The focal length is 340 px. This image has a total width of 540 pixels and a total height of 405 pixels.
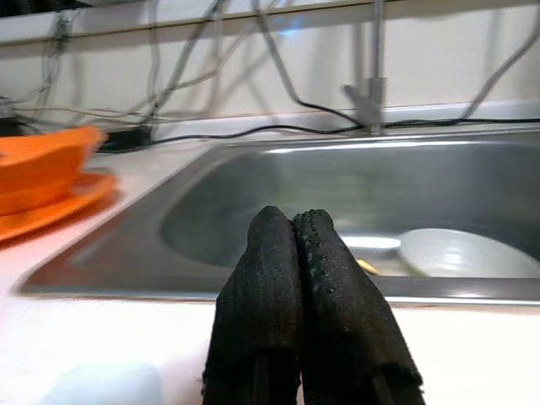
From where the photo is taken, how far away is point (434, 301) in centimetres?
16.2

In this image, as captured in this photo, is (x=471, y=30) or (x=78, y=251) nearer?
(x=78, y=251)

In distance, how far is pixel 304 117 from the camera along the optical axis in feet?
2.027

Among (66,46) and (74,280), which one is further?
(66,46)

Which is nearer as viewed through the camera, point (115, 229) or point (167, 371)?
point (167, 371)

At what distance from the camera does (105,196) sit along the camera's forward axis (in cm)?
36.9

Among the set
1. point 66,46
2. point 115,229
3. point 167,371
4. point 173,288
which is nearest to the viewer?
point 167,371

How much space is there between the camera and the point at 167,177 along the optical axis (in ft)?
1.395

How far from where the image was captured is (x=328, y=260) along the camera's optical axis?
0.232 ft

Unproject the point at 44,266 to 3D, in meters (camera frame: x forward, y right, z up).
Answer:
(0.229, -0.154, -0.046)

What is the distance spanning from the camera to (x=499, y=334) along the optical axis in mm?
144

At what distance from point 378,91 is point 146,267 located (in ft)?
1.480

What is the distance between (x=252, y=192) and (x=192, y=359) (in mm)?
391

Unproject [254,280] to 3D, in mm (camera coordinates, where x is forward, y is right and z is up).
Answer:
(64, -3, -16)

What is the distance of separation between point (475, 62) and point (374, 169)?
0.245m

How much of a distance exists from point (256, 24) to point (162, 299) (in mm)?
515

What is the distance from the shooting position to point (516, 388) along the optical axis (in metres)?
0.122

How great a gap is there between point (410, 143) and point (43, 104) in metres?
0.706

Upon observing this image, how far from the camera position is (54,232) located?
288 millimetres

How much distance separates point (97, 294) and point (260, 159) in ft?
1.204

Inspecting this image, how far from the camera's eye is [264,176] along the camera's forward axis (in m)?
0.535

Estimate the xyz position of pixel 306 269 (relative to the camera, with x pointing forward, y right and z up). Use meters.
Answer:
(0.071, 0.008, -0.015)

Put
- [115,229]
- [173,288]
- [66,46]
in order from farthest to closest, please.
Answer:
1. [66,46]
2. [115,229]
3. [173,288]
